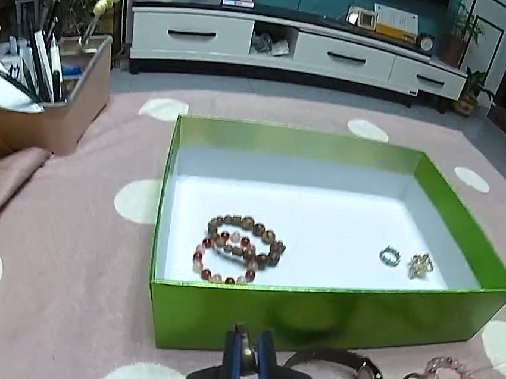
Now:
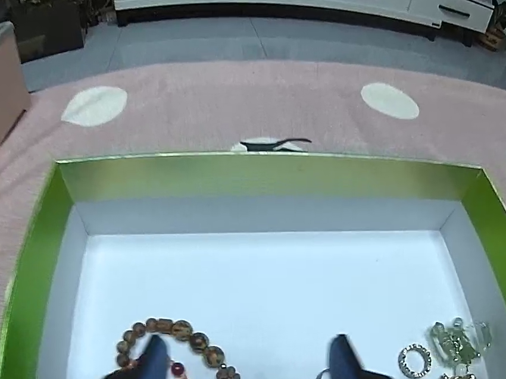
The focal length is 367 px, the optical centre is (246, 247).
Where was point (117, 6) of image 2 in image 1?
[132, 55]
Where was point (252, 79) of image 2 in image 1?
[274, 108]
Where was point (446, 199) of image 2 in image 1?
[402, 173]
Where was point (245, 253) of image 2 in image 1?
[280, 193]
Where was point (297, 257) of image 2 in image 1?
[312, 199]
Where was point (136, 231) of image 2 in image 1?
[211, 175]
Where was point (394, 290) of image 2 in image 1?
[373, 222]
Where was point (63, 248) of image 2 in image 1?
[175, 166]
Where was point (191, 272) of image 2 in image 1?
[248, 198]
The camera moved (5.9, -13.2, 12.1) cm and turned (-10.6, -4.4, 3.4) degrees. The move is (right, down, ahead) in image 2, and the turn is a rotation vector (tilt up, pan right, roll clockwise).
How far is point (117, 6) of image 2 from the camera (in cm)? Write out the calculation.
In image 1: (132, 55)
Lens distortion: too large to triangulate
Estimated depth ≈ 129.6 cm
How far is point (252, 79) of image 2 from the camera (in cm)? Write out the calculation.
In image 1: (274, 108)
Lens distortion: too large to triangulate
Estimated depth ≈ 36.3 cm
